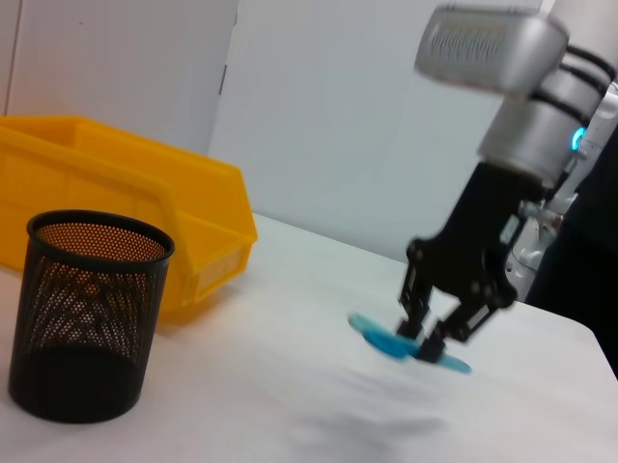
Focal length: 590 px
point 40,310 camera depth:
33 cm
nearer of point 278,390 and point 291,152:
point 278,390
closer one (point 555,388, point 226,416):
point 226,416
